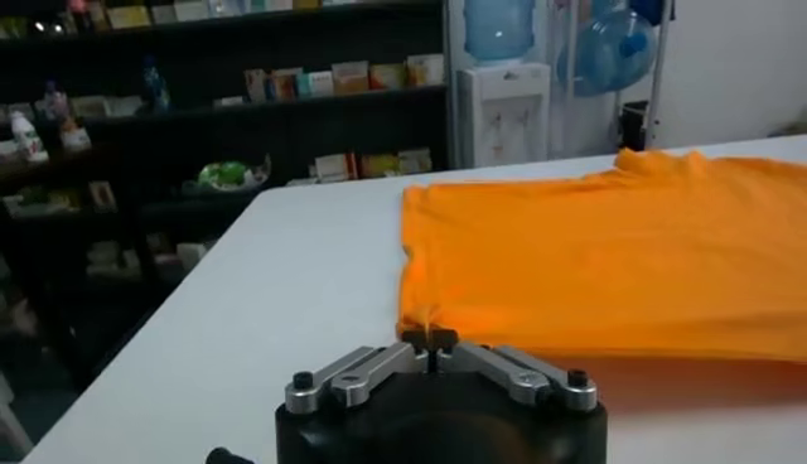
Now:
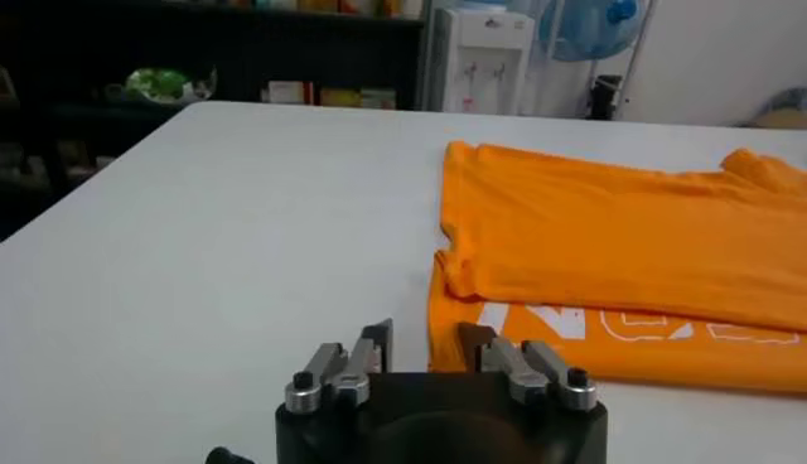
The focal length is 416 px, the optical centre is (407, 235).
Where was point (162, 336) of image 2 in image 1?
[268, 369]
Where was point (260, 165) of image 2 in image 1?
[320, 238]
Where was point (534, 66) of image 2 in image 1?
[557, 105]
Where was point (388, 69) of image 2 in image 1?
[421, 131]
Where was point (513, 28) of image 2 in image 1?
[531, 77]
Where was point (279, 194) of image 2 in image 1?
[337, 259]
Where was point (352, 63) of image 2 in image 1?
[387, 131]
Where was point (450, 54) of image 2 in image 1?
[475, 110]
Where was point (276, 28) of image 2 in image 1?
[318, 112]
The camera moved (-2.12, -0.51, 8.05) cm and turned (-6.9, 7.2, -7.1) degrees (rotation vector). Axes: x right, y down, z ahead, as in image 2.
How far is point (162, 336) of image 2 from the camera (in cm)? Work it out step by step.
Same point in image 1: (268, 369)
Lens distortion: small
With the camera's turn undone = (268, 369) rotated by (6.9, -7.2, 7.1) degrees = (199, 300)
Shift in x = 199 − 162 = 37 px
Pixels from centre = 199 − 407 = -208 px
Depth = (focal length × move right − pixels from centre × move ahead) / shift = (416 × (-2.12) − (-208) × 8.05) / 37 = (-881.92 − (-1674.4)) / 37 = 792.48 / 37 = 21.4 cm
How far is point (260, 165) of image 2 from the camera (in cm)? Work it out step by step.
Same point in image 1: (320, 238)
Lens distortion: small
With the camera's turn undone = (320, 238) rotated by (6.9, -7.2, 7.1) degrees = (266, 172)
Shift in y = 172 − 165 = 7 px, too small to triangulate
Estimated depth ≈ 37.7 cm
